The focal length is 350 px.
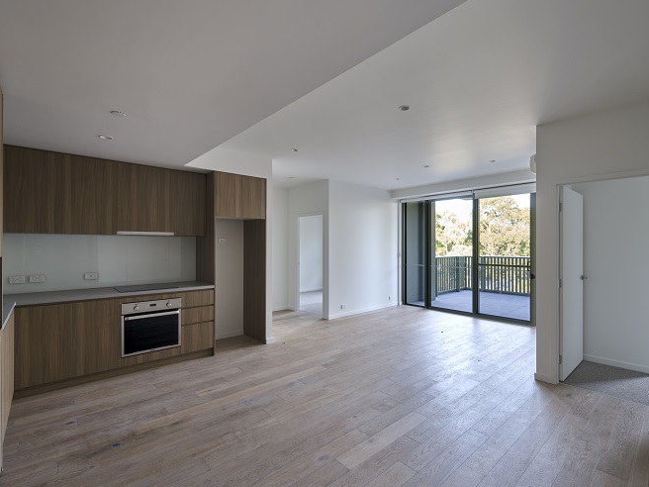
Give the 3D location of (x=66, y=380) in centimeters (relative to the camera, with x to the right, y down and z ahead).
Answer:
(-254, 135, 360)

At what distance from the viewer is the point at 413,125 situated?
3441 mm

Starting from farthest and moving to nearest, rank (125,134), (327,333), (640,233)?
(327,333) > (640,233) > (125,134)

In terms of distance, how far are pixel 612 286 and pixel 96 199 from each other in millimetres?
5841

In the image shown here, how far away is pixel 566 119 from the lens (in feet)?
10.6

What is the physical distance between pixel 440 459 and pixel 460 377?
1496 mm

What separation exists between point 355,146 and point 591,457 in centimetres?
354

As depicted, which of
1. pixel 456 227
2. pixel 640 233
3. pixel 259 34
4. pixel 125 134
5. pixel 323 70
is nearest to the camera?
pixel 259 34

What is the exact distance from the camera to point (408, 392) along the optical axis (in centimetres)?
334

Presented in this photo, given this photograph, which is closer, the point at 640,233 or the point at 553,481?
the point at 553,481

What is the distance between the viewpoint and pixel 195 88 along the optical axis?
2121mm

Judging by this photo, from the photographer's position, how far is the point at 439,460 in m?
2.31

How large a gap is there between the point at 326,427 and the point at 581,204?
3.67 metres

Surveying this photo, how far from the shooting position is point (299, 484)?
214cm

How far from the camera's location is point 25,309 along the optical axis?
3313mm

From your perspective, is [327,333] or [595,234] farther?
[327,333]

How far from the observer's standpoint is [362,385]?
11.6 ft

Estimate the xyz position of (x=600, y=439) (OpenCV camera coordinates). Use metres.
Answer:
(2.00, 1.42, 2.48)

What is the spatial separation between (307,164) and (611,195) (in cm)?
384

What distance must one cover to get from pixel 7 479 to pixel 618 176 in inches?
197

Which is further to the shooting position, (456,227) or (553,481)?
(456,227)

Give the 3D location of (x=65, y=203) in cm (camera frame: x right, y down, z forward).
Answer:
(-270, -43, 375)

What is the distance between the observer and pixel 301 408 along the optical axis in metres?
3.07
